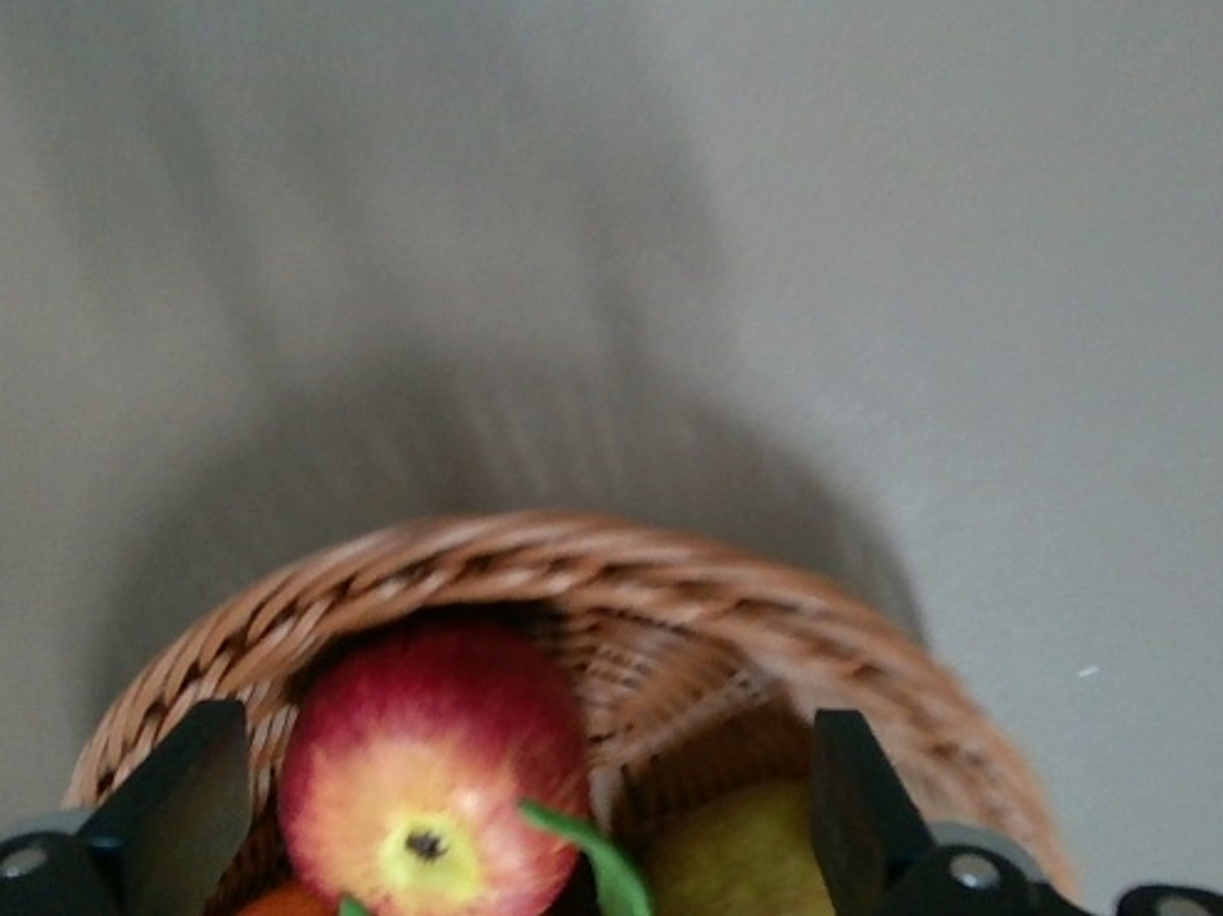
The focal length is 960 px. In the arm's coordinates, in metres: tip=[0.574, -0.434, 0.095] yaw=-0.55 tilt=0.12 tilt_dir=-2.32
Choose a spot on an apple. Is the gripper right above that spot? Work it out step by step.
Apple: pixel (444, 724)
Spot straight below the gripper: (554, 610)
Offset right in the picture ≈ -0.020 m
Offset up in the picture ≈ -0.009 m
Picture right, in the arm's axes = (cos(yaw), sin(yaw)) = (cos(-0.55), sin(-0.55)) = (0.853, -0.523)
Picture up, in the arm's axes = (-sin(yaw), cos(yaw)) = (0.523, 0.853)
Move = offset right × picture right + offset up × picture up = -0.020 × (0.853, -0.523) + (-0.009) × (0.523, 0.853) = (-0.022, 0.003) m
New position = tip + move = (0.574, -0.434) + (-0.022, 0.003) = (0.552, -0.431) m
Distance to move = √((-0.022)² + 0.003²) = 0.022 m
Lined up (within 0.02 m)? 0.022 ≥ 0.02, so no
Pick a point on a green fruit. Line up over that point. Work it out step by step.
Green fruit: pixel (736, 875)
Spot straight below the gripper: (554, 610)
Offset right in the picture ≈ 0.041 m
Offset up in the picture ≈ -0.057 m
Picture right, in the arm's axes = (cos(yaw), sin(yaw)) = (cos(-0.55), sin(-0.55)) = (0.853, -0.523)
Picture up, in the arm's axes = (-sin(yaw), cos(yaw)) = (0.523, 0.853)
Move = offset right × picture right + offset up × picture up = 0.041 × (0.853, -0.523) + (-0.057) × (0.523, 0.853) = (0.005, -0.070) m
New position = tip + move = (0.574, -0.434) + (0.005, -0.070) = (0.579, -0.504) m
Distance to move = √(0.005² + (-0.070)²) = 0.070 m
Already lined up (within 0.02 m)? 0.070 ≥ 0.02, so no
